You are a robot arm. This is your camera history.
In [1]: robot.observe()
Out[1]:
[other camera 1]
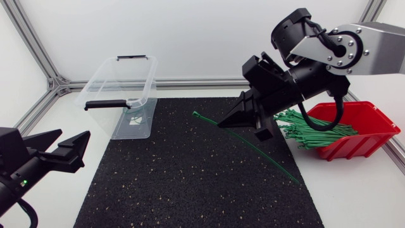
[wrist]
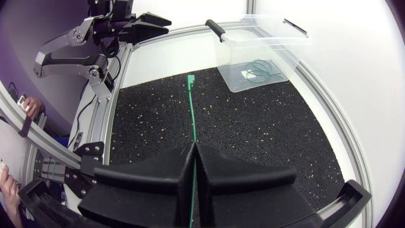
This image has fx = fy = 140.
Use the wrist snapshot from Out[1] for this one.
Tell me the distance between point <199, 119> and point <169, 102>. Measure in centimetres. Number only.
10.5
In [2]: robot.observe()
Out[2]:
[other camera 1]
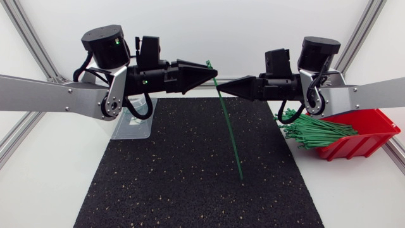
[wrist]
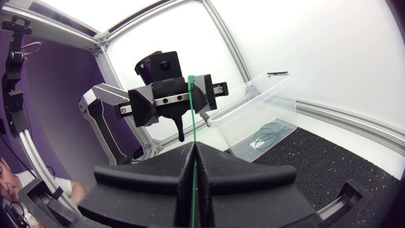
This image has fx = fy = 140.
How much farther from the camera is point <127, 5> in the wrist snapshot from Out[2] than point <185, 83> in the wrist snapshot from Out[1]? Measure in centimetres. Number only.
14.3
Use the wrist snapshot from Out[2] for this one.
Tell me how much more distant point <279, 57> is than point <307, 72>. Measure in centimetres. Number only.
11.9
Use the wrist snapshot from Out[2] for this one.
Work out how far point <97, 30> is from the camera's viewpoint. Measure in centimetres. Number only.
60.5
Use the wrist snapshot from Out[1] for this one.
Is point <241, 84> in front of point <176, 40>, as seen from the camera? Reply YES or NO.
YES.
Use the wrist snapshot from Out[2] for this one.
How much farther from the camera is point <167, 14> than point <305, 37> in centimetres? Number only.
42.7
